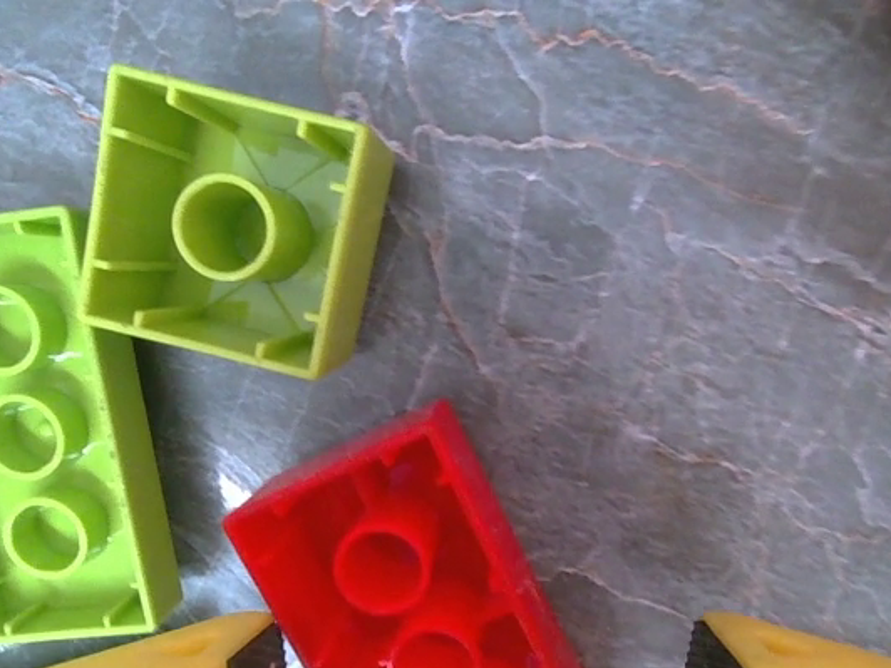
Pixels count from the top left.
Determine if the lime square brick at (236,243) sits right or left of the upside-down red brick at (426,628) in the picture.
left

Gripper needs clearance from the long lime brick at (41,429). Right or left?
right

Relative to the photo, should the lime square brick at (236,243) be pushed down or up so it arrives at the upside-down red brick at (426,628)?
down

